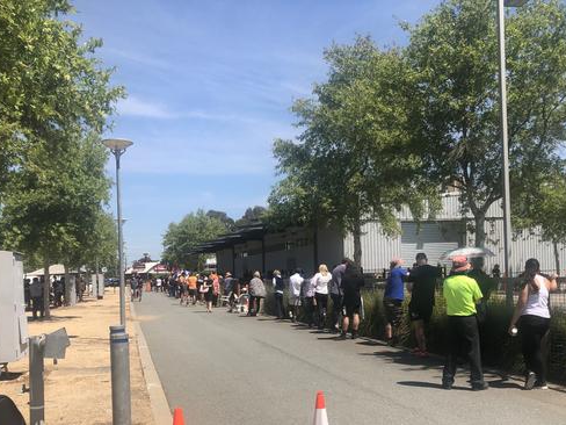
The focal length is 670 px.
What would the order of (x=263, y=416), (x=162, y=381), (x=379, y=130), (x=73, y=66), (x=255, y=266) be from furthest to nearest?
(x=255, y=266) → (x=379, y=130) → (x=73, y=66) → (x=162, y=381) → (x=263, y=416)

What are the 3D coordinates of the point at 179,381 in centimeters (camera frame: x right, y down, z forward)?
(-162, 263, 1045)

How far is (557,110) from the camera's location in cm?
1673

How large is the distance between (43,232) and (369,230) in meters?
19.7

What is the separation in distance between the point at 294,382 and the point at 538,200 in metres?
12.0

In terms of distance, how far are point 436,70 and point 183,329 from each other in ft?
33.6

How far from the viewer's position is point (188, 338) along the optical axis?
1697 cm

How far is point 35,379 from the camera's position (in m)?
7.04

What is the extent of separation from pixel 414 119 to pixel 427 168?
2037 mm

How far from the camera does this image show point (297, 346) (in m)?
14.1

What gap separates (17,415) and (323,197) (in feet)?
91.8

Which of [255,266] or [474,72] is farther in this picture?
[255,266]

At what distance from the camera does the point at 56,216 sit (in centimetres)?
2619

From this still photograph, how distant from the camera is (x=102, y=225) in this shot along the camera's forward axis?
32.0 meters

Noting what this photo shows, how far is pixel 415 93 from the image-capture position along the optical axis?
18106 millimetres

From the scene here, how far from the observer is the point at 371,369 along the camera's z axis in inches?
421

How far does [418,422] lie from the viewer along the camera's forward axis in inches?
283

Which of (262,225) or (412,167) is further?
(262,225)

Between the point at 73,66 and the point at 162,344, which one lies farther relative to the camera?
the point at 162,344

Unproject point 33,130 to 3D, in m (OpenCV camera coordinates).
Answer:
(-5.30, -1.74, 14.23)

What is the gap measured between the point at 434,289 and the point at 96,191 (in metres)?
18.1

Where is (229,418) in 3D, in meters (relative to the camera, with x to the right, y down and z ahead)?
(-0.62, 2.37, 7.71)

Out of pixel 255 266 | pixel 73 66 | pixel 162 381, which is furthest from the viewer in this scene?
pixel 255 266
